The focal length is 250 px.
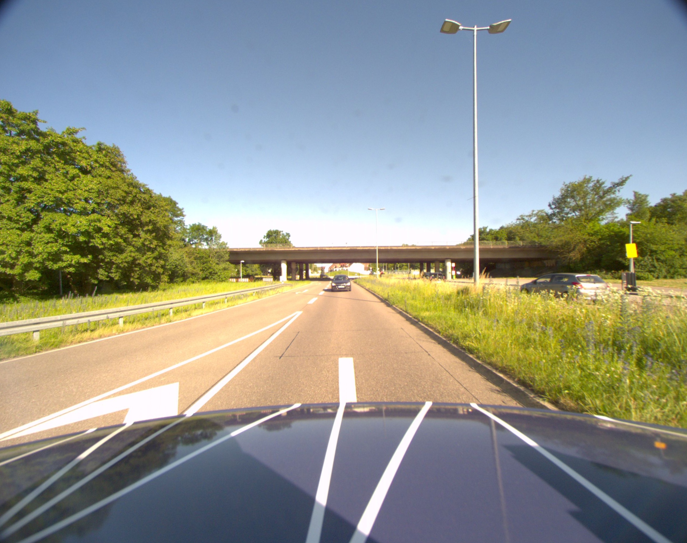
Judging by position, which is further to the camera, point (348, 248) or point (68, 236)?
point (348, 248)

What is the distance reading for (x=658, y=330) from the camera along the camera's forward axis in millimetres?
3544

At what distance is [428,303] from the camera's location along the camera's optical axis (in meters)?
9.47

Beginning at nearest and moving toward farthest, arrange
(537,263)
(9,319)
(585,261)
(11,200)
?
(9,319) → (11,200) → (585,261) → (537,263)

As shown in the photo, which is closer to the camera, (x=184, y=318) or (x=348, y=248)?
(x=184, y=318)

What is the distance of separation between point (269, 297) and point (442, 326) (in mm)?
15282

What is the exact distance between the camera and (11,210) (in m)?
12.2

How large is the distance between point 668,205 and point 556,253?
15.6 metres

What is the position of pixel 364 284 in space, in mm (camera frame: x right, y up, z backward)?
(2269, -1423, -27666)

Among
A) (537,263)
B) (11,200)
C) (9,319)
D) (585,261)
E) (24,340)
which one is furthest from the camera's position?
(537,263)

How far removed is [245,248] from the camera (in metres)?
51.6

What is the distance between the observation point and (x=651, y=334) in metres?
3.56

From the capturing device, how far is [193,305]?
11484 millimetres

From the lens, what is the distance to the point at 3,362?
18.5 feet

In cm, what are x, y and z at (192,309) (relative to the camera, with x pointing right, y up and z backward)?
(-778, -198, -1307)

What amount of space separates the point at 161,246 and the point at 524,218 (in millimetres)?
94415

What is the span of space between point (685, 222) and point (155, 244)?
6966 centimetres

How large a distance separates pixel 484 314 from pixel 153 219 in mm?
20128

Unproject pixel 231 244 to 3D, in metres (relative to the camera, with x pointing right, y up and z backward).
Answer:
(-23.01, 5.52, -52.03)

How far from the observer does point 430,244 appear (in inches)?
1922

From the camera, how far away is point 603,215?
41.1 metres

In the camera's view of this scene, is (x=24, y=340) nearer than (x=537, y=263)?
Yes

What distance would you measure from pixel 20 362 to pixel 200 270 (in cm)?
3912
